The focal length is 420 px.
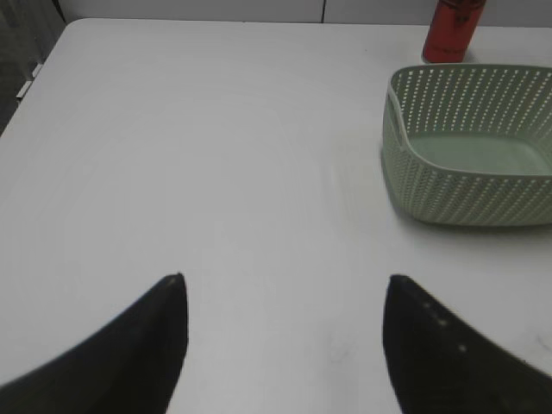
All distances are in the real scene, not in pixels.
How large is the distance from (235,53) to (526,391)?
60.3cm

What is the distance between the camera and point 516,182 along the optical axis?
1.084 feet

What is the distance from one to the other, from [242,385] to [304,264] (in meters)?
0.12

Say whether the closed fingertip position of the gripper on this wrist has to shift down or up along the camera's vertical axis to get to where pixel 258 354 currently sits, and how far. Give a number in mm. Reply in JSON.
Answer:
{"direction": "down", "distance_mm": 93}

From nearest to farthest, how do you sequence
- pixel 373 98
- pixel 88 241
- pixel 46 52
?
pixel 88 241 < pixel 373 98 < pixel 46 52

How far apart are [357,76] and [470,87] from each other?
16.9cm

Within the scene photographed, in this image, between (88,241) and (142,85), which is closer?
(88,241)

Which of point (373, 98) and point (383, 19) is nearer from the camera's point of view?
point (373, 98)

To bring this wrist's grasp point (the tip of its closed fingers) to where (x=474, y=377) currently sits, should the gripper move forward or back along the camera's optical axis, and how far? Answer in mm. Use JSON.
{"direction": "back", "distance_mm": 49}

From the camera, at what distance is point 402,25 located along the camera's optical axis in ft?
2.18

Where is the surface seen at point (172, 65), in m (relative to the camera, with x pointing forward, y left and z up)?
(0.592, 0.148, 0.181)

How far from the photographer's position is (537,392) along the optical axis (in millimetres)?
66

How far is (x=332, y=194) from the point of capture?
44.2 cm

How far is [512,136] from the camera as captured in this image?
18.76 inches

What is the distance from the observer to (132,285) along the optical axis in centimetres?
37.4

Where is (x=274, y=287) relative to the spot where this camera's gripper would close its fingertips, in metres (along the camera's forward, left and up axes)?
(0.252, 0.006, -0.049)

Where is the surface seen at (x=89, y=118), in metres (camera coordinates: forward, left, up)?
(0.517, 0.230, 0.093)

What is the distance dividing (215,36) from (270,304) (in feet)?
1.46

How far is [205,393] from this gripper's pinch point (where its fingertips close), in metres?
0.23

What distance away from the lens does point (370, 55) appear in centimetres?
61.1

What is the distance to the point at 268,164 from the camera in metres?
0.47

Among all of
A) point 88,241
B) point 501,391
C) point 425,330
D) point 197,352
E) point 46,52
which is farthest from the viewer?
point 46,52

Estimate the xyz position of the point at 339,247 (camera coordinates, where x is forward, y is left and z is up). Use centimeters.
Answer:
(39.9, -5.7, -5.0)

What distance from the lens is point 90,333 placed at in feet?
1.13

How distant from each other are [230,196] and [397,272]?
181 millimetres

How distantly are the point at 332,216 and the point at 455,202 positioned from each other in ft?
0.38

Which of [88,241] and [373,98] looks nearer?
[88,241]
